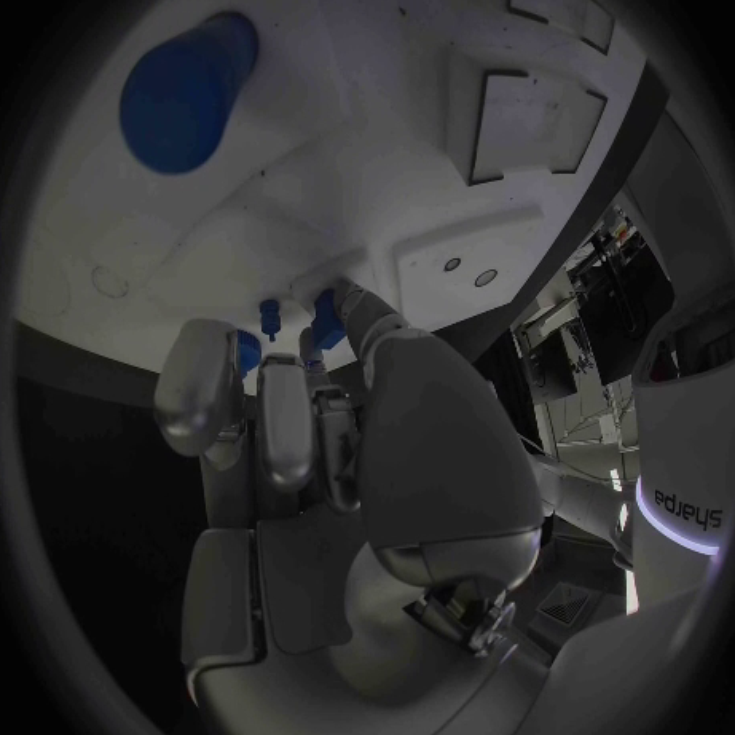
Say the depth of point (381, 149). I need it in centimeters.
7.0
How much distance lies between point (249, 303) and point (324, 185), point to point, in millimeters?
83
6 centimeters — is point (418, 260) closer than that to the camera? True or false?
false
